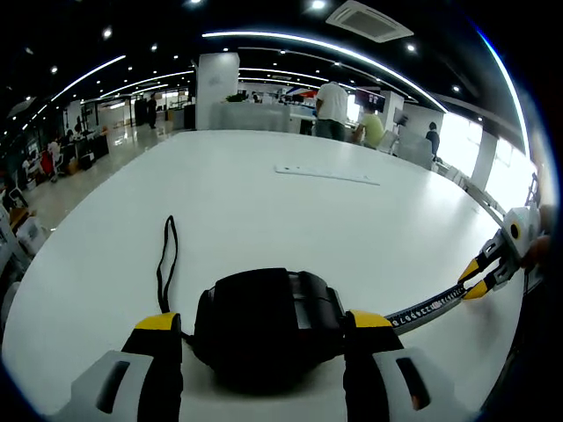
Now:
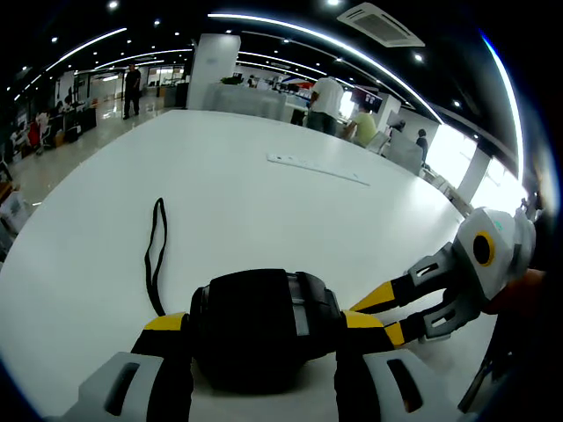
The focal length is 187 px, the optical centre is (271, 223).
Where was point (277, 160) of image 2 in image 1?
[285, 170]
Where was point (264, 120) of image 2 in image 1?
[271, 134]
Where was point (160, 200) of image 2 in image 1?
[170, 217]
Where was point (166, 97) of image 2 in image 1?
[175, 119]
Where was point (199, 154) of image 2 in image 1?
[208, 172]
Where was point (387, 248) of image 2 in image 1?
[403, 246]
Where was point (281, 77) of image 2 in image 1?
[284, 89]
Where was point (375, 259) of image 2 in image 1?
[390, 259]
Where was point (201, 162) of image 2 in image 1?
[210, 179]
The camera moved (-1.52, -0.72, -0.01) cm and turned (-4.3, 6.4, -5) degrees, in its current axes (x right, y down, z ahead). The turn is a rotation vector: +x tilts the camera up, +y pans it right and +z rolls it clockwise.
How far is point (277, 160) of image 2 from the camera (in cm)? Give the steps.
Same point in image 1: (285, 170)
Lens distortion: small
Without the rotation = (285, 170) rotated by (4.3, -6.4, 5) degrees = (269, 155)
Disparity in x = 269 - 277 = -8 px, too small to triangulate
Depth ≈ 41.5 cm
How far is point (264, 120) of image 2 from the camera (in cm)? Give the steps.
Same point in image 1: (271, 134)
Lens distortion: too large to triangulate
Depth ≈ 77.2 cm
